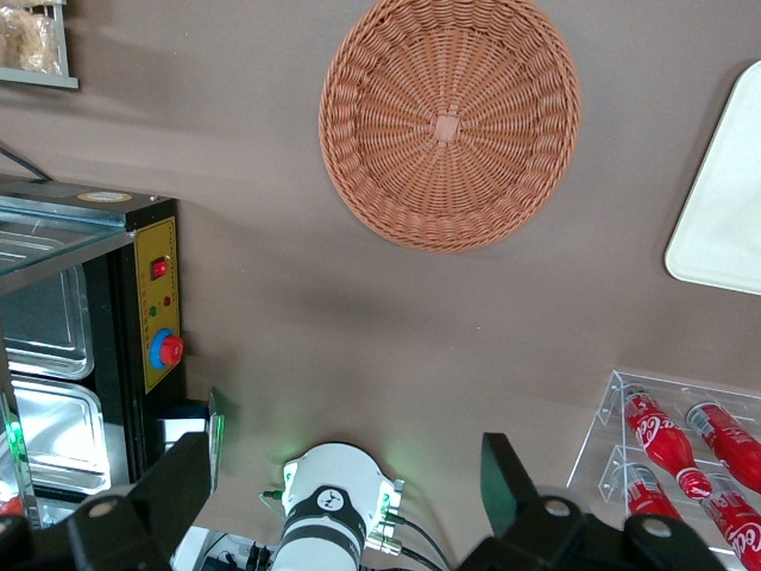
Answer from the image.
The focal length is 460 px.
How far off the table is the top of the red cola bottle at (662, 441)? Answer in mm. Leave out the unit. 172
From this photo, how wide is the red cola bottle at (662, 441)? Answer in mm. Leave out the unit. 50
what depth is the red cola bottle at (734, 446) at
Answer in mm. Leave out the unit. 600
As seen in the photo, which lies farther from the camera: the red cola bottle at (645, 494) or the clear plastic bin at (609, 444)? clear plastic bin
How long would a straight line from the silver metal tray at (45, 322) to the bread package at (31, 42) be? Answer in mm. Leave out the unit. 351
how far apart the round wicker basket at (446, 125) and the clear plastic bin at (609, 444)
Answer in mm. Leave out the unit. 536
